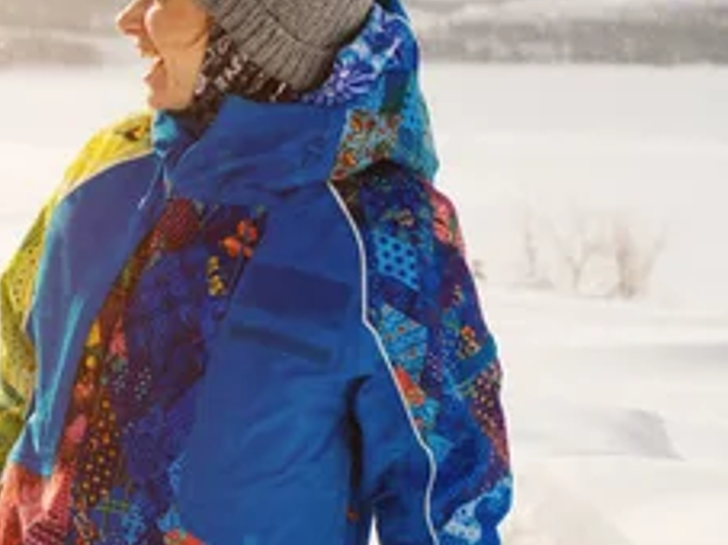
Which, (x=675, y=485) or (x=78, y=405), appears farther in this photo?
(x=675, y=485)

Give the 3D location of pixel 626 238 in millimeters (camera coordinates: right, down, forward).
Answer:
(2331, -299, 16067)

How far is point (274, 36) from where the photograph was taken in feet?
4.87

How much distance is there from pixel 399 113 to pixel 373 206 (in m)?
0.08

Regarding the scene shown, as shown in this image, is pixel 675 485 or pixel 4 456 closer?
pixel 4 456

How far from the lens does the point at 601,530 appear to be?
12.8 ft

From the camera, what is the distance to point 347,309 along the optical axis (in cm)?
143

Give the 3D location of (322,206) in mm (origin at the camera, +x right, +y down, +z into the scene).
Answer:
(-34, -53, 1463)

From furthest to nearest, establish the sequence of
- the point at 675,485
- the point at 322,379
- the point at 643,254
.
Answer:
the point at 643,254 → the point at 675,485 → the point at 322,379

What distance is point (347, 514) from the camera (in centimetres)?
149

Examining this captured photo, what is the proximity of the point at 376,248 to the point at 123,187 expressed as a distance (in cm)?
24

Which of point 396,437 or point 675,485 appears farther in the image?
point 675,485

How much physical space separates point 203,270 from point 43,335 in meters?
0.19

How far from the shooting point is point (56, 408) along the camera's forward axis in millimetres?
1500

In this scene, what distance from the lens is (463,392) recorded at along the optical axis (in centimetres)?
147

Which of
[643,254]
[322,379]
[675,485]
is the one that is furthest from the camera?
[643,254]

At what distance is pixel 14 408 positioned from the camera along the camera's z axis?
5.47ft

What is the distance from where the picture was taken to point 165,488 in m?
1.43

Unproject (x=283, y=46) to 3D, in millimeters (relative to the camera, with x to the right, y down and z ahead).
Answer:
(-66, -186, 1488)

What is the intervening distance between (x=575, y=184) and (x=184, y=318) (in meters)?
19.8

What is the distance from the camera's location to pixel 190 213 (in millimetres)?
1486

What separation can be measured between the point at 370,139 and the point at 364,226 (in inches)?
2.9

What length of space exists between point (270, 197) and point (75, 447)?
258mm
